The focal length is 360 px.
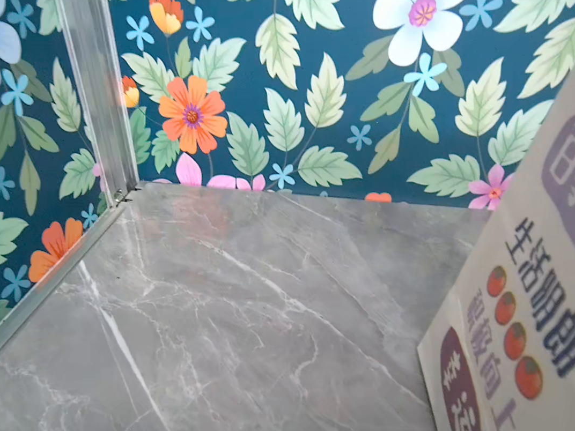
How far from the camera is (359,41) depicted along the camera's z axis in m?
0.406

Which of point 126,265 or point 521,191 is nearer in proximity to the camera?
point 521,191

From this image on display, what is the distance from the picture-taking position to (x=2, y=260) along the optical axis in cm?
31.6

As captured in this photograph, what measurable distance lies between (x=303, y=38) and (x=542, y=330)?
1.164 feet

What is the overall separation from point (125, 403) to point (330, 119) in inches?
13.84

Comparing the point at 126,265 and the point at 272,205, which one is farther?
the point at 272,205

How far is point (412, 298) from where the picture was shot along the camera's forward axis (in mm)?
303

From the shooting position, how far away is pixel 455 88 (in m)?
0.419

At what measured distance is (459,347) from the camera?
19.2cm

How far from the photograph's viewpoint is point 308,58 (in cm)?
41.7

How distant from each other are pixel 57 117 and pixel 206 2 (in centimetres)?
19.9

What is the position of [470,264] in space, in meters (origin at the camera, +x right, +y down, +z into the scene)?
(0.098, 0.026, 0.205)

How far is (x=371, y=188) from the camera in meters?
0.475

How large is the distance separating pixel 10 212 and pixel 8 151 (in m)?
0.054

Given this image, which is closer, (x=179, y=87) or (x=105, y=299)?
(x=105, y=299)

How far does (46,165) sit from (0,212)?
7.7 cm

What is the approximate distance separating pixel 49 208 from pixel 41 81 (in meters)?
0.123

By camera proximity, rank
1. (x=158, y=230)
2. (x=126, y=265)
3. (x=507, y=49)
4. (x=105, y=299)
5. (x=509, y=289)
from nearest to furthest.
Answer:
(x=509, y=289), (x=105, y=299), (x=126, y=265), (x=158, y=230), (x=507, y=49)

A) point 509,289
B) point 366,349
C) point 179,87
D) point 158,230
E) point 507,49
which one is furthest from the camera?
point 179,87

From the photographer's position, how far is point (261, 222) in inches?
15.37

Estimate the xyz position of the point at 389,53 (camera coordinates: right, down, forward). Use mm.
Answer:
(103, -155, 410)

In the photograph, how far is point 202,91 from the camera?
0.441 m

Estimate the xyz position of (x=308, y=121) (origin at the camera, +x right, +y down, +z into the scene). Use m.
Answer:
(0.022, -0.101, 0.446)
